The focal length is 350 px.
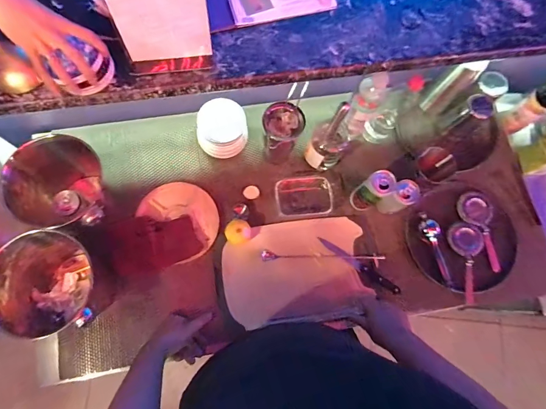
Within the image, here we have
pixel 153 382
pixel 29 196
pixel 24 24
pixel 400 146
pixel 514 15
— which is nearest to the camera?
pixel 24 24

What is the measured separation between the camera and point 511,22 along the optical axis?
73.4 centimetres

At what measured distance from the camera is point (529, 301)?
0.97 metres

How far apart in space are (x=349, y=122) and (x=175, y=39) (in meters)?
0.47

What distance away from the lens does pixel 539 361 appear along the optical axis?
179.9 centimetres

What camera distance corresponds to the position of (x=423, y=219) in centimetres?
88.4

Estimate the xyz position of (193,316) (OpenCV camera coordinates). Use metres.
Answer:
(-0.181, 0.253, 0.767)

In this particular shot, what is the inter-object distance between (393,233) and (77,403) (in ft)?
5.12

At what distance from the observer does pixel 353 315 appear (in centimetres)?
80.5

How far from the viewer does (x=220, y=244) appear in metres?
0.82

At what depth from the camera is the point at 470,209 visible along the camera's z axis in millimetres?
899

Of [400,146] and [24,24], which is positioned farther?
[400,146]

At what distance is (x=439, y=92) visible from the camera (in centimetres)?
93.2

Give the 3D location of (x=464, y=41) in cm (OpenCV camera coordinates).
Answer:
(37.9, -32.4, 71.2)

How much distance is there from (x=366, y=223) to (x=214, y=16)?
584mm

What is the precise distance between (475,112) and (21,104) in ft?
3.24

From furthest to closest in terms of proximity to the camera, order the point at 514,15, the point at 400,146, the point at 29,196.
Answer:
the point at 400,146 → the point at 514,15 → the point at 29,196

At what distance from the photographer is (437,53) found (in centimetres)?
69.3

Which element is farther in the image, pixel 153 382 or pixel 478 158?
pixel 478 158

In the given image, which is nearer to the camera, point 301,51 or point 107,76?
point 107,76

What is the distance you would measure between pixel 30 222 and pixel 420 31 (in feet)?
2.85

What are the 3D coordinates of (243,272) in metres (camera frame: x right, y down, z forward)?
(-0.071, 0.160, 0.803)

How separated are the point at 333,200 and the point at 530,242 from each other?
54.9 centimetres
